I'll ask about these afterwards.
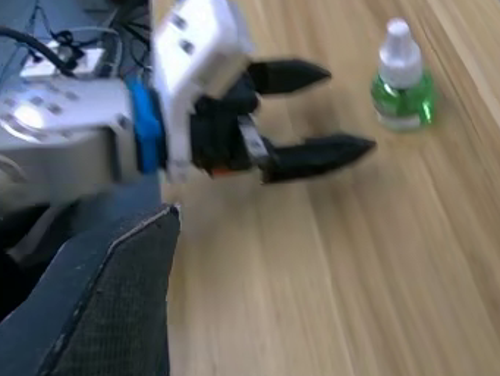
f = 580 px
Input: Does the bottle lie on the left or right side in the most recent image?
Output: Right.
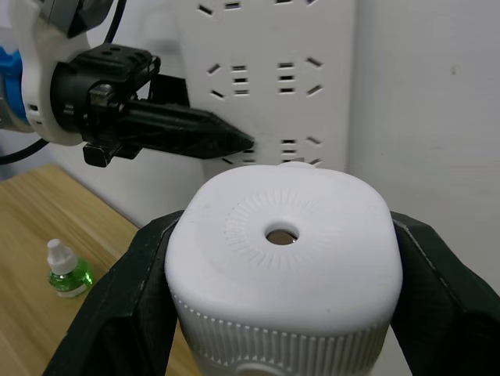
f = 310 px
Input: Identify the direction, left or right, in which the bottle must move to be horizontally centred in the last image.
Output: Right.
